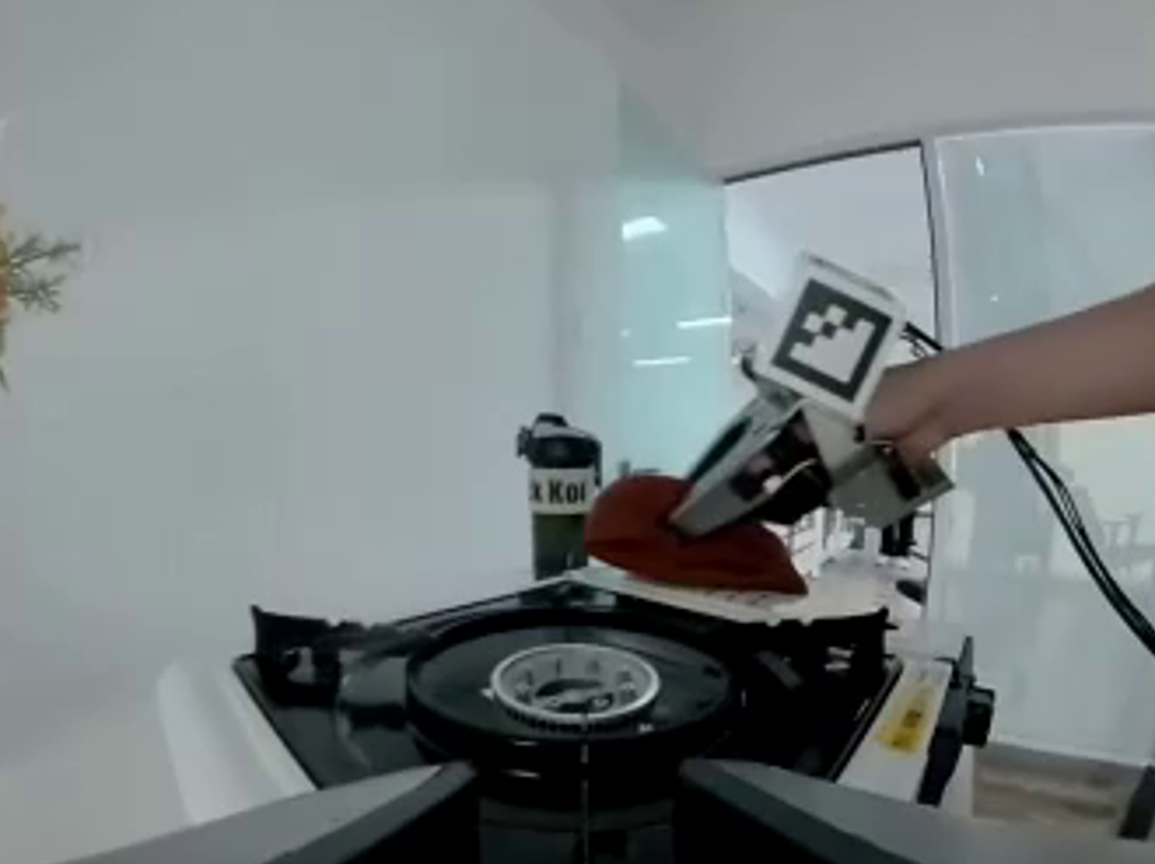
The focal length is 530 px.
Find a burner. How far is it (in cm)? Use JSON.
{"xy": [579, 683], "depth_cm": 21.9}
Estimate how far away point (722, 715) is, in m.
0.170
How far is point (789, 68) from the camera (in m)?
1.816
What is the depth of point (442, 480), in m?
1.256
